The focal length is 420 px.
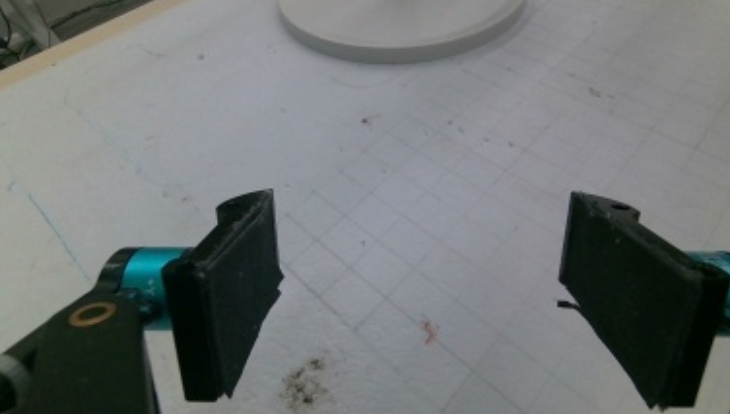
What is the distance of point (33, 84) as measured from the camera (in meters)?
0.331

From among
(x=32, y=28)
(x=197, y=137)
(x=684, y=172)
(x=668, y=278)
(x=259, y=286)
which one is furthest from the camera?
(x=32, y=28)

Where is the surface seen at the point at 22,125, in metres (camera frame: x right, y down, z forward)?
(-0.240, -0.057, 0.300)

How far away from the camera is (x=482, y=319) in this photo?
0.183m

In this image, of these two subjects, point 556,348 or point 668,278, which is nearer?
point 668,278

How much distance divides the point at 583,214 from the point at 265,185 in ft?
0.604

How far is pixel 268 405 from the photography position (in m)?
0.172

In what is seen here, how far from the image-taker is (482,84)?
0.912ft

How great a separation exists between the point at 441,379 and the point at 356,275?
61 millimetres

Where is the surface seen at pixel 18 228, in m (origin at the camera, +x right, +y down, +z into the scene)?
(-0.195, 0.012, 0.242)

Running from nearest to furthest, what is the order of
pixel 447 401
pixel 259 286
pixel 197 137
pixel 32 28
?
pixel 259 286 < pixel 447 401 < pixel 197 137 < pixel 32 28

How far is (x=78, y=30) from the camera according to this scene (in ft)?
5.469

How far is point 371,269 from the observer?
0.668ft

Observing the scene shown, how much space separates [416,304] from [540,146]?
0.399ft

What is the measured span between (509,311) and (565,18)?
0.249 metres

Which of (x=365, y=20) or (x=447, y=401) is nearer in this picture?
(x=447, y=401)

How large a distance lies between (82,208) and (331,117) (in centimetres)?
15.5

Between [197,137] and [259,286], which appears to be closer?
[259,286]

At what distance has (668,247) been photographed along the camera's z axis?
0.073m

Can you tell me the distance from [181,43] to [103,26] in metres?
0.092

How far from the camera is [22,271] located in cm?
22.4

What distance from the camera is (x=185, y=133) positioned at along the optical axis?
10.94 inches

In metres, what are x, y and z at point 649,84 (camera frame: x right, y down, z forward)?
(0.183, -0.079, 0.262)
